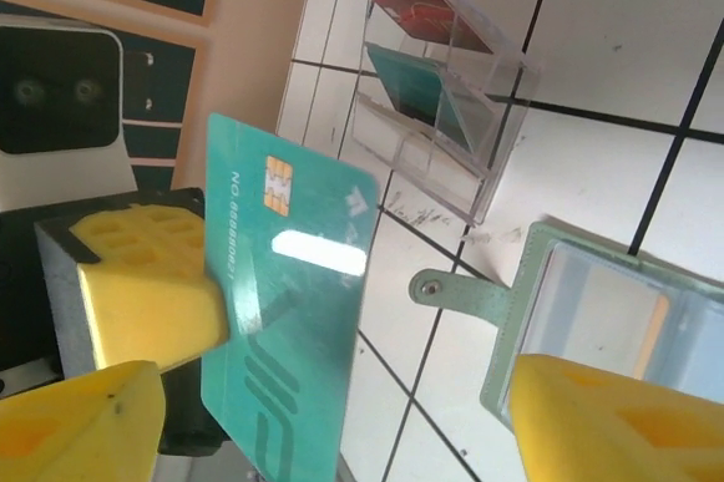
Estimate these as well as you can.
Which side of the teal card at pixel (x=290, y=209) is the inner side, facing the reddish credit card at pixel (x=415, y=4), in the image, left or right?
Right
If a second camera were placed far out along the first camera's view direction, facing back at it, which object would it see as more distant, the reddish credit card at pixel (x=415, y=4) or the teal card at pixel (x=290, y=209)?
The teal card
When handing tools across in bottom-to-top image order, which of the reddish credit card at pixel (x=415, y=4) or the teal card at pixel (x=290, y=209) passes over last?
The reddish credit card
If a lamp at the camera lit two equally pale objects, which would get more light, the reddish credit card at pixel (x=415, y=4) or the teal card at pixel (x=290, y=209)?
The teal card
